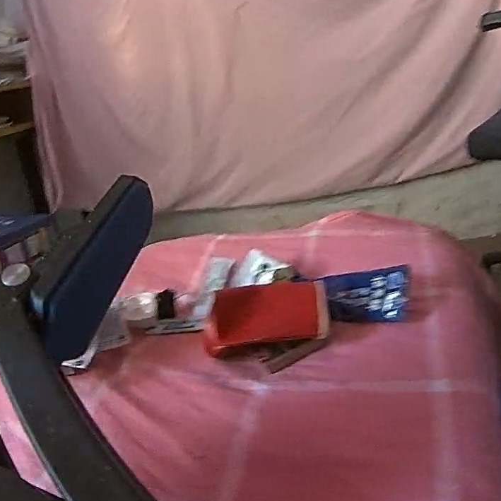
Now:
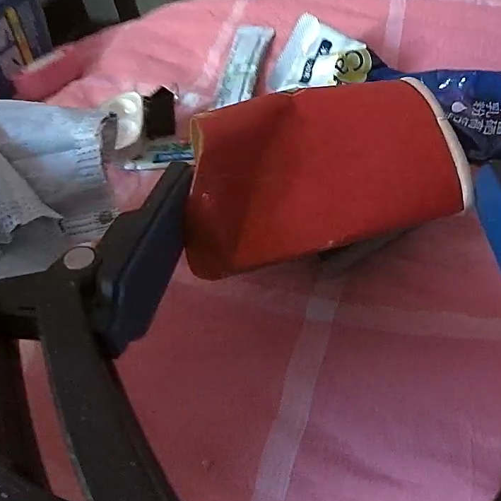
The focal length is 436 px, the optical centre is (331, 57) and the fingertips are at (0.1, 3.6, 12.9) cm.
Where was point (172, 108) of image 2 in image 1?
[172, 302]
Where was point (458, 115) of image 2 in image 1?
[341, 297]
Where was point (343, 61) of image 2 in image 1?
[276, 274]
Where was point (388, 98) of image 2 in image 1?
[290, 287]
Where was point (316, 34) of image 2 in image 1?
[259, 261]
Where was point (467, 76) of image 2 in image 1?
[348, 276]
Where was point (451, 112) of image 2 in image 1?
[337, 296]
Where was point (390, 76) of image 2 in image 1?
[303, 281]
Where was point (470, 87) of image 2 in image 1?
[349, 282]
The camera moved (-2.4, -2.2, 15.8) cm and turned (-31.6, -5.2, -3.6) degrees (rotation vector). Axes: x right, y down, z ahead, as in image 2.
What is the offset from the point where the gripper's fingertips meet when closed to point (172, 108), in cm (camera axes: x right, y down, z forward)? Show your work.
Same point in image 1: (172, 302)
Lens distortion: too large to triangulate
Depth by eye ≈ 21.1 cm
Right of the camera ≈ -8.1 cm
Down from the camera ≈ 2.6 cm
Offset = (right, down, depth) - fingertips = (-8.1, 2.6, 21.1) - (0.1, 3.6, 12.9) = (-8.2, -1.0, 8.2) cm
Between the fingers? no
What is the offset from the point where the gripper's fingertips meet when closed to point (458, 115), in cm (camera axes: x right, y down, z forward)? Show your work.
Same point in image 1: (341, 297)
Lens distortion: too large to triangulate
Depth by eye ≈ 17.5 cm
Right of the camera ≈ 5.3 cm
Down from the camera ≈ 2.4 cm
Offset = (right, down, depth) - fingertips = (5.3, 2.4, 17.5) - (0.1, 3.6, 12.9) = (5.2, -1.2, 4.6) cm
Between the fingers? no
